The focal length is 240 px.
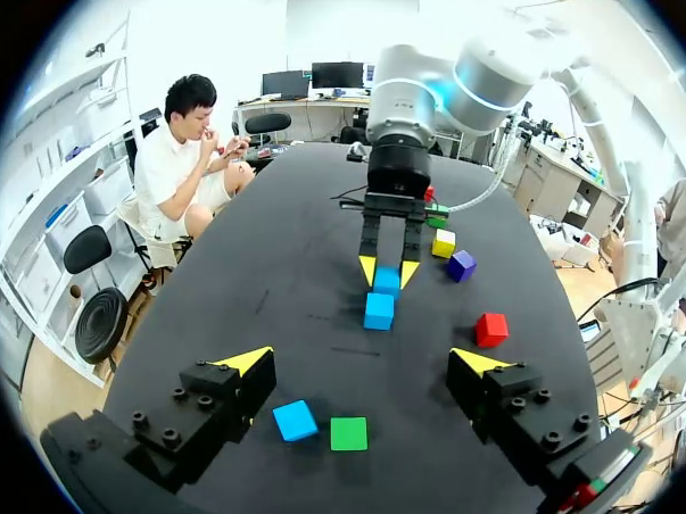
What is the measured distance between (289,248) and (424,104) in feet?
0.95

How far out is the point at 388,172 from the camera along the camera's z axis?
8.97 inches

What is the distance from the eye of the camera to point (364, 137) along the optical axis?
2079 millimetres

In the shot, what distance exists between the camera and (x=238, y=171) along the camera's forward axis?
1133 mm

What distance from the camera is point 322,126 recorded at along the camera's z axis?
103.40 inches

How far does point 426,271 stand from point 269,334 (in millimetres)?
231

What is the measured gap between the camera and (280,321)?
0.898 ft

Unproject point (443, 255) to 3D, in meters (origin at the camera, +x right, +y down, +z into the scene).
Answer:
(0.155, -0.003, 0.351)

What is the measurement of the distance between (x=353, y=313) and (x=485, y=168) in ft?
2.31

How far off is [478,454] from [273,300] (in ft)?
0.99

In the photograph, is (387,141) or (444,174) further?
(444,174)

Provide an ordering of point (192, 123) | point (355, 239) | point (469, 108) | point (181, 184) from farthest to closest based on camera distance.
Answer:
point (181, 184)
point (192, 123)
point (355, 239)
point (469, 108)

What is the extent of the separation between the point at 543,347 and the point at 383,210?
0.29 m

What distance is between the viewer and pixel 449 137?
227.5cm

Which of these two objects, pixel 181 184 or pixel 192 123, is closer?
pixel 192 123

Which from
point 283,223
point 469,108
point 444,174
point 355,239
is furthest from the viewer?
point 444,174

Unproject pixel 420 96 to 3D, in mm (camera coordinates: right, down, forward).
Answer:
(98, -216, 255)

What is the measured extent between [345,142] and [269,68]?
1782mm

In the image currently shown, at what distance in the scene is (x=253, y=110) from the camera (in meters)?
2.33

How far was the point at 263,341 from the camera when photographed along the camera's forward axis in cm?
25.2

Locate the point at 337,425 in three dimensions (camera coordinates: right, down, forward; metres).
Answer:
(-0.007, 0.141, 0.164)

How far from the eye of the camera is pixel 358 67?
2133 millimetres

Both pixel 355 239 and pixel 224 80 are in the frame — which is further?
pixel 224 80
